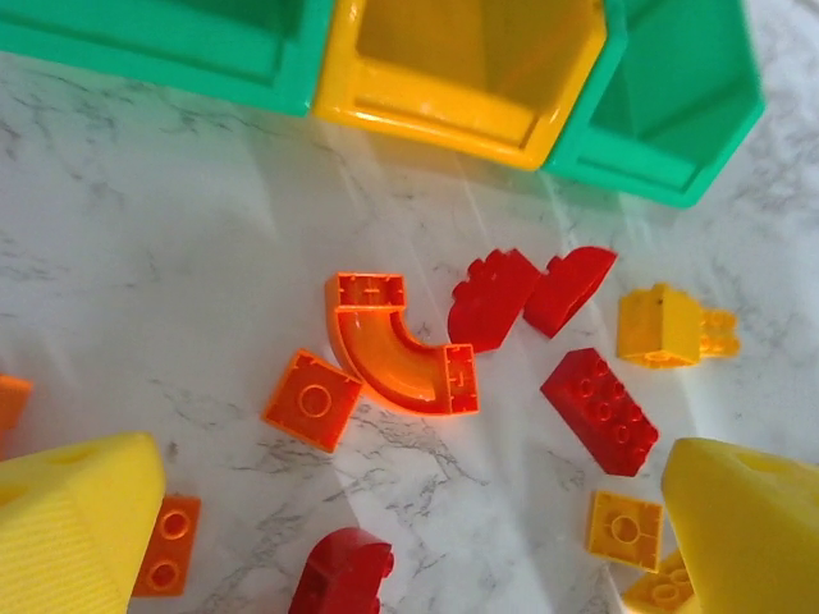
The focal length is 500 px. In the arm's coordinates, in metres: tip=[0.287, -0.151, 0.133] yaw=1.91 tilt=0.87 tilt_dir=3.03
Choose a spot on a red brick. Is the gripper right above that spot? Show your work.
Red brick: pixel (339, 577)
Spot straight below the gripper: (274, 442)
Error right in the image ≈ 0.018 m
Error up in the image ≈ -0.045 m
Image right, in the arm's axes = (cos(yaw), sin(yaw)) = (cos(1.91), sin(1.91)) = (-0.333, 0.943)
Image up, in the arm's axes = (-sin(yaw), cos(yaw)) = (-0.943, -0.333)
Move = error right × image right + error up × image up = 0.018 × (-0.333, 0.943) + (-0.045) × (-0.943, -0.333) = (0.036, 0.032) m
Goal = tip + move = (0.287, -0.151) + (0.036, 0.032) = (0.323, -0.119) m
Distance to move = √(0.036² + 0.032²) = 0.048 m
Lined up (within 0.02 m)? 0.048 ≥ 0.02, so no
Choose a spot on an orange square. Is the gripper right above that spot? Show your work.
Orange square: pixel (311, 398)
Spot straight below the gripper: (274, 442)
Error right in the image ≈ 0.010 m
Error up in the image ≈ 0.018 m
Image right, in the arm's axes = (cos(yaw), sin(yaw)) = (cos(1.91), sin(1.91)) = (-0.333, 0.943)
Image up, in the arm's axes = (-sin(yaw), cos(yaw)) = (-0.943, -0.333)
Move = error right × image right + error up × image up = 0.010 × (-0.333, 0.943) + 0.018 × (-0.943, -0.333) = (-0.020, 0.003) m
Goal = tip + move = (0.287, -0.151) + (-0.020, 0.003) = (0.267, -0.148) m
Distance to move = √((-0.020)² + 0.003²) = 0.02022 m
Lined up (within 0.02 m)? 0.02022 ≥ 0.02, so no
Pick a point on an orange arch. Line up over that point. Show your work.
Orange arch: pixel (390, 346)
Spot straight below the gripper: (274, 442)
Error right in the image ≈ 0.045 m
Error up in the image ≈ 0.041 m
Image right, in the arm's axes = (cos(yaw), sin(yaw)) = (cos(1.91), sin(1.91)) = (-0.333, 0.943)
Image up, in the arm's axes = (-sin(yaw), cos(yaw)) = (-0.943, -0.333)
Move = error right × image right + error up × image up = 0.045 × (-0.333, 0.943) + 0.041 × (-0.943, -0.333) = (-0.054, 0.029) m
Goal = tip + move = (0.287, -0.151) + (-0.054, 0.029) = (0.233, -0.122) m
Distance to move = √((-0.054)² + 0.029²) = 0.061 m
Lined up already (within 0.02 m)? 0.061 ≥ 0.02, so no
